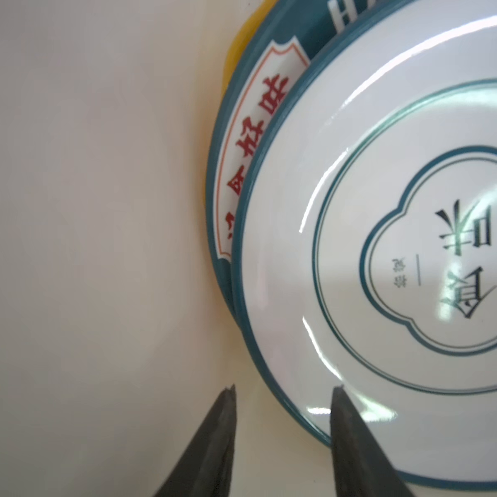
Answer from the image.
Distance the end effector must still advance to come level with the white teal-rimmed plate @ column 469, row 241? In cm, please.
4.3cm
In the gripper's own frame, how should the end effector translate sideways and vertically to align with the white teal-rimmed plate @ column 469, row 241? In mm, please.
right: 79mm, then up: 36mm
